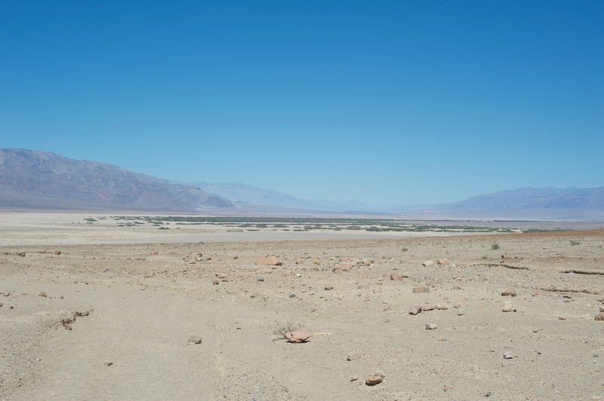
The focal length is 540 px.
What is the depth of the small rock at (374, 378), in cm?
749.2
